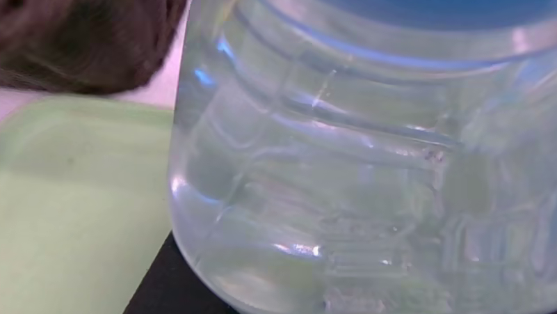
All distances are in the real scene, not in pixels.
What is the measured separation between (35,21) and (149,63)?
0.083 m

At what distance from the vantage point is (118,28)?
0.654 feet

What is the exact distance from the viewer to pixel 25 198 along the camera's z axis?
23.8 cm

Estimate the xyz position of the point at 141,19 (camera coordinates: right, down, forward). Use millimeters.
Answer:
(-62, -63, 211)

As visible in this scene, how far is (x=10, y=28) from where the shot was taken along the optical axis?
0.154 metres

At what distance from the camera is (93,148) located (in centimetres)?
24.5

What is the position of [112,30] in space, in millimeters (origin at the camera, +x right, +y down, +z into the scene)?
(-70, -54, 198)

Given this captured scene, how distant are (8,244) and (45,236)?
1.8cm

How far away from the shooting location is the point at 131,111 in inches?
9.63

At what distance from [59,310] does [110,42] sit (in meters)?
0.119

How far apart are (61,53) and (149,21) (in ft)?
0.153

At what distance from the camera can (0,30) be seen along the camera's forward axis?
15.4cm

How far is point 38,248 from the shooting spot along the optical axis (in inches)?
8.79

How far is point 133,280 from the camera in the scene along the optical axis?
20.8cm

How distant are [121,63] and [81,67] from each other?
0.065 feet

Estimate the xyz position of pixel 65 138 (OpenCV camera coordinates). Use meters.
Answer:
(-0.113, -0.010, 0.251)

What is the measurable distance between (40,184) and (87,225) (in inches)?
1.49

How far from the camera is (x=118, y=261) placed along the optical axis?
21.3 cm
